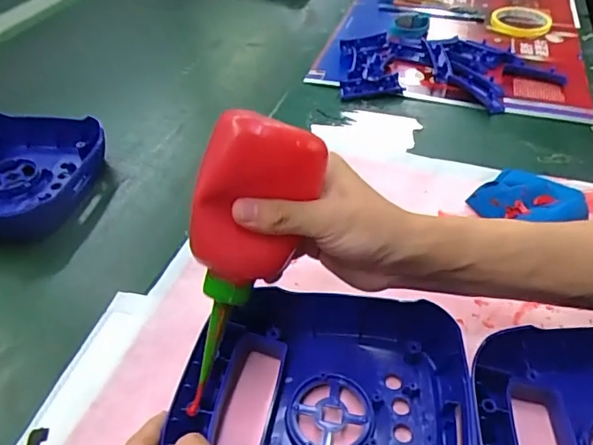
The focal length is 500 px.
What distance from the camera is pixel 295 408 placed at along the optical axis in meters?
0.330

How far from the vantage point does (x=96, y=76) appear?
86.2 centimetres

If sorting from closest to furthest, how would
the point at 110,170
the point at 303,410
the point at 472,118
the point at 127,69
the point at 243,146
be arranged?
the point at 243,146 → the point at 303,410 → the point at 110,170 → the point at 472,118 → the point at 127,69

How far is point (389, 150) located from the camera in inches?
21.83

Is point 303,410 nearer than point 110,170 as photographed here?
Yes

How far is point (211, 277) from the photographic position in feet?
0.968

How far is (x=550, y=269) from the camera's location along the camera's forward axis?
1.047ft

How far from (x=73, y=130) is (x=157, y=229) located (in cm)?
15.4

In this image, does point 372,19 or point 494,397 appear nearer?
point 494,397

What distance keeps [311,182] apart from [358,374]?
5.90 inches

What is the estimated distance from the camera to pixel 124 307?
0.402 m

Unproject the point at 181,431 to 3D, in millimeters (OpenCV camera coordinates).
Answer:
(-70, 128, 307)

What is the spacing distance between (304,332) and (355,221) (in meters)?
0.120

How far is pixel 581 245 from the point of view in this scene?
0.319 meters

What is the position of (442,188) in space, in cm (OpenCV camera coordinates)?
(14.9, -3.5, 50.9)

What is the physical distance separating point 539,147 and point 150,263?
0.445m

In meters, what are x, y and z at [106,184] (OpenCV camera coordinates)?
(-0.206, -0.041, 0.544)

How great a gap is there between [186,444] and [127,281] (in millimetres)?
242

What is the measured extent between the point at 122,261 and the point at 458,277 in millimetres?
307

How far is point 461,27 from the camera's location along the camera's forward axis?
2.603 feet

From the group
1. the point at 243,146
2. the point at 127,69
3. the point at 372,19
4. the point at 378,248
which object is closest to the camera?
the point at 243,146

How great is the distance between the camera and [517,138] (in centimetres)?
58.6

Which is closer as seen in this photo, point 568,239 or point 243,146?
point 243,146
